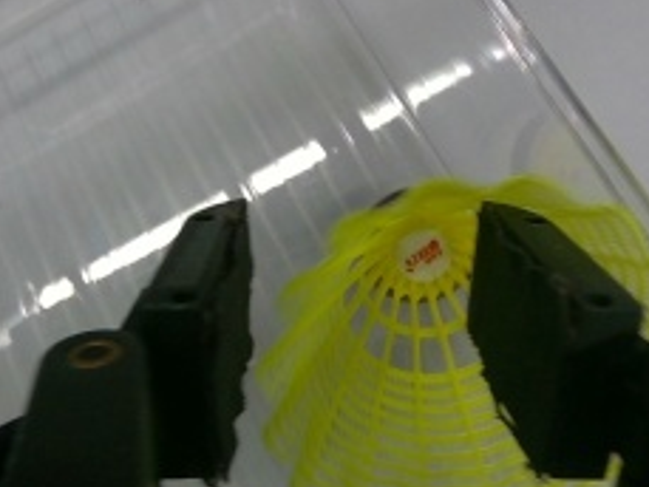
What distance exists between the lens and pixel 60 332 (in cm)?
17.1

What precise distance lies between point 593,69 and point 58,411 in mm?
159

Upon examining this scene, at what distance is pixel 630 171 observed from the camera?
0.162 meters

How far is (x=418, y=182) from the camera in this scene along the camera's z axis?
0.167 meters

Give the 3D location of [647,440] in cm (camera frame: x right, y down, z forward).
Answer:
(3.6, 2.2, 6.9)

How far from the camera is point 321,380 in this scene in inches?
6.32

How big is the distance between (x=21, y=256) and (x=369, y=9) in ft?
0.408

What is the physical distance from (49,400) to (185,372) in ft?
0.057

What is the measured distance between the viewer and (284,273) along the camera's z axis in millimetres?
167

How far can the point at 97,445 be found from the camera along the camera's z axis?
58 millimetres

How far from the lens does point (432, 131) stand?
0.554 ft

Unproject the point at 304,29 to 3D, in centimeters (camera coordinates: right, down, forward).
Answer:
(-0.6, -6.3, 17.8)

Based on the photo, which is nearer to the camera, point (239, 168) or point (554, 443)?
point (554, 443)

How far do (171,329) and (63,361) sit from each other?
1.3 cm

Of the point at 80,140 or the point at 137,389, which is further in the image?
the point at 80,140

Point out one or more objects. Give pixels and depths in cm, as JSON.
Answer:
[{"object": "yellow shuttlecock", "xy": [440, 389], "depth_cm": 15.7}]

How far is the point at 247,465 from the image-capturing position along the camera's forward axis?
0.523ft

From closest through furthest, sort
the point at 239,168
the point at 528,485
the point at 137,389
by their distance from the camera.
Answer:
the point at 137,389 < the point at 528,485 < the point at 239,168
